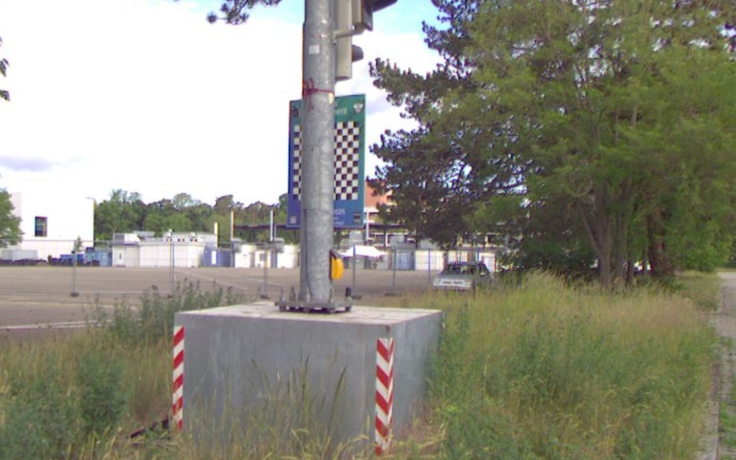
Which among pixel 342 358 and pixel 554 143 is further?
pixel 554 143

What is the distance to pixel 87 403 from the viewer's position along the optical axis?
6.95m

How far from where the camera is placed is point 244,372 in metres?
5.69

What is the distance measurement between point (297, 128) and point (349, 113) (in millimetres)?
401

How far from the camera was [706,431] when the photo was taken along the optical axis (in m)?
8.64

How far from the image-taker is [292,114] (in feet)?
21.4

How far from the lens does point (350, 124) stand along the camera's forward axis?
20.7ft

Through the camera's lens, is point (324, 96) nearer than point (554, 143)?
Yes

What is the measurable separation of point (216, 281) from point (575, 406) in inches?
189

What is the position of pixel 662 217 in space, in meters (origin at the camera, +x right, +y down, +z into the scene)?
(10.65, -0.43, 37.66)

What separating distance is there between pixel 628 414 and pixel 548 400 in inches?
22.3

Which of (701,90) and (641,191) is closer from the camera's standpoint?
(701,90)

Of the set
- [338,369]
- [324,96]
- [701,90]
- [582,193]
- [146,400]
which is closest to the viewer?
[338,369]

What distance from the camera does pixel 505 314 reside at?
61.1 feet

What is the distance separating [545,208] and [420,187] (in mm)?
5388

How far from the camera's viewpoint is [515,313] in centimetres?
1688

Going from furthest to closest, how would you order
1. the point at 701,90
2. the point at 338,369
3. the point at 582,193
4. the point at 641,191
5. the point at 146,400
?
1. the point at 582,193
2. the point at 641,191
3. the point at 701,90
4. the point at 146,400
5. the point at 338,369

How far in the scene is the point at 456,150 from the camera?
4392 cm

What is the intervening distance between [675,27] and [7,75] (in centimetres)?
3290

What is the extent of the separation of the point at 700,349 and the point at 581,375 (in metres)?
9.05

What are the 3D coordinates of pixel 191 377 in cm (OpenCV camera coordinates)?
(-110, 89, 581)

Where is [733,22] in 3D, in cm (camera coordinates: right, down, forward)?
(1606, -894, 4648)

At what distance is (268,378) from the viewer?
5604mm
